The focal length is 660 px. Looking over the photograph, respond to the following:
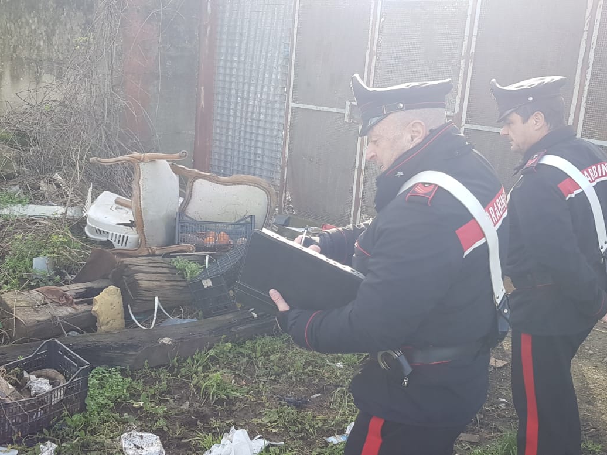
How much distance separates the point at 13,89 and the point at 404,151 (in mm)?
8341

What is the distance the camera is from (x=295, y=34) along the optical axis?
7177mm

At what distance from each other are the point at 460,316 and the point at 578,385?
286 cm

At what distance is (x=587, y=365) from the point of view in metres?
4.93

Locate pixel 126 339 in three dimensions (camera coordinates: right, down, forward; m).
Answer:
(-1.14, 0.72, 4.19)

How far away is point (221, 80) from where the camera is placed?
25.8ft

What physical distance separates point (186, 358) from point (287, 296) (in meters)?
2.25

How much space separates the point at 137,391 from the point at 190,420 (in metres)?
0.43

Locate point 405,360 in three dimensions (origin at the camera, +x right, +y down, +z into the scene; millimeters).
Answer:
(343, 447, 2237)

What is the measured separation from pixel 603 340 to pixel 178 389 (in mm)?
3429

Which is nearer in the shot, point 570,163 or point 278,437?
point 570,163

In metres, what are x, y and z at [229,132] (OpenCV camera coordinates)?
(-0.88, -1.15, 7.90)

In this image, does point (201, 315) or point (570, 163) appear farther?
point (201, 315)

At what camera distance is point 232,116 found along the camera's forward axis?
783 centimetres

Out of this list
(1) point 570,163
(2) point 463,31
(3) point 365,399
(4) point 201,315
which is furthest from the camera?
(2) point 463,31

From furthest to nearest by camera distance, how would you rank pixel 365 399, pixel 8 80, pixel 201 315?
pixel 8 80 → pixel 201 315 → pixel 365 399

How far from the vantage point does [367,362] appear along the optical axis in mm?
2422

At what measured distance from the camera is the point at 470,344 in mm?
2285

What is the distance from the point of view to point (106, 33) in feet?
24.6

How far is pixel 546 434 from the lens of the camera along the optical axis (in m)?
3.02

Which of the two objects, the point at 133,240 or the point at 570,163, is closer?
the point at 570,163

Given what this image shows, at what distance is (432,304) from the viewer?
2.08m

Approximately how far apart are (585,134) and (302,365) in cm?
296
